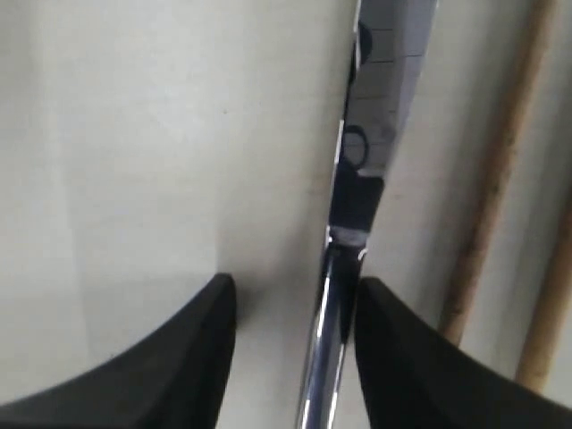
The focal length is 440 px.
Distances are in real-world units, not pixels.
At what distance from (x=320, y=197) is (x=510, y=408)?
63 millimetres

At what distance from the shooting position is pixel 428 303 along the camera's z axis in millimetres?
121

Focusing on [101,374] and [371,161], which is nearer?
[101,374]

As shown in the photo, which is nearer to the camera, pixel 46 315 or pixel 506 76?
pixel 506 76

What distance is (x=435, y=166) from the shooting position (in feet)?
0.35

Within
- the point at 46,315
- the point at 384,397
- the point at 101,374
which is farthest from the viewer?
the point at 46,315

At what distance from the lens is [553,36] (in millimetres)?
98

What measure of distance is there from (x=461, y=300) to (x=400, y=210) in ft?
0.10

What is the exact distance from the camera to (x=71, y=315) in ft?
0.41

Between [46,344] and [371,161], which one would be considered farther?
[46,344]

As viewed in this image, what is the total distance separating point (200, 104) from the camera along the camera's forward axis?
10.5cm

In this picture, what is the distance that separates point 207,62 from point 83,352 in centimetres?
9.1

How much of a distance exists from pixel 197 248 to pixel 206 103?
0.04 metres

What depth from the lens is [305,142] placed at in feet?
0.35

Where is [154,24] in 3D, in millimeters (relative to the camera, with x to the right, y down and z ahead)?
(-29, -39, 100)

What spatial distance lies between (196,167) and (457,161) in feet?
0.21

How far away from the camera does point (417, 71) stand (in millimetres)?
100

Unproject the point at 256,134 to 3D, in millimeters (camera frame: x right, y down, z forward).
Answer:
(-7, -15, 107)

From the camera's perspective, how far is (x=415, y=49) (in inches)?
3.86

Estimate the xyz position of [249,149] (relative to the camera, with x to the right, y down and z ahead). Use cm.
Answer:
(-0.9, -1.2, 10.8)

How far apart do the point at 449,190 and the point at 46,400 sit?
0.306 ft

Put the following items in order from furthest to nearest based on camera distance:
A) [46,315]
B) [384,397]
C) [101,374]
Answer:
1. [46,315]
2. [384,397]
3. [101,374]

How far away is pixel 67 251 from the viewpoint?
0.391ft
